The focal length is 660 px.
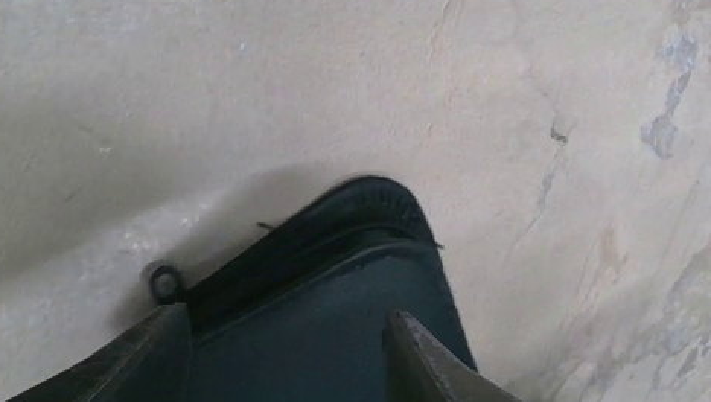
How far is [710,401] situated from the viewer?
1.460 ft

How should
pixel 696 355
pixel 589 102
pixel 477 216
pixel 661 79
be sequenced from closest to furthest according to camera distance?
pixel 477 216, pixel 589 102, pixel 661 79, pixel 696 355

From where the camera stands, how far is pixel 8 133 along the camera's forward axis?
149mm

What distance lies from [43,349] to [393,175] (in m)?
0.121

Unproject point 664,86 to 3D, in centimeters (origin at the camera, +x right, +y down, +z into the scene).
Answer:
(14.2, -5.3, 30.9)

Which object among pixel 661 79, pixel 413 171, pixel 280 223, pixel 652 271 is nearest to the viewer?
pixel 280 223

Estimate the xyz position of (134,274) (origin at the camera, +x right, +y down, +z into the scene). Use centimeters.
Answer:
(-6.1, 2.0, 17.7)

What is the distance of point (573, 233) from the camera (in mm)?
298

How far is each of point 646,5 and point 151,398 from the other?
26.4 cm

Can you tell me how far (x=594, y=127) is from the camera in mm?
285

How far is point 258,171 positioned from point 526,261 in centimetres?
13.9

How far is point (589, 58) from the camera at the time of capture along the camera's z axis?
27.1cm

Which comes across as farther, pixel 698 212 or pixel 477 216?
pixel 698 212

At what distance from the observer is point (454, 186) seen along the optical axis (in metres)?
0.244

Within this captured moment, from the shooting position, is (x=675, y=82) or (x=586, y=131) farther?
(x=675, y=82)

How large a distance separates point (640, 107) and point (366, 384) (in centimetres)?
18.2

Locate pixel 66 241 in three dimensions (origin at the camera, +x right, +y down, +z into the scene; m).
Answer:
(-0.074, 0.010, 0.163)

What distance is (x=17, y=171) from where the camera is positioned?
15.2cm

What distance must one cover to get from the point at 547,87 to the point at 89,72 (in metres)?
0.174

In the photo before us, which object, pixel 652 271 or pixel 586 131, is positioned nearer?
pixel 586 131

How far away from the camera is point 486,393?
0.096 metres

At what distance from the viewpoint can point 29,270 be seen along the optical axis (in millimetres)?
159
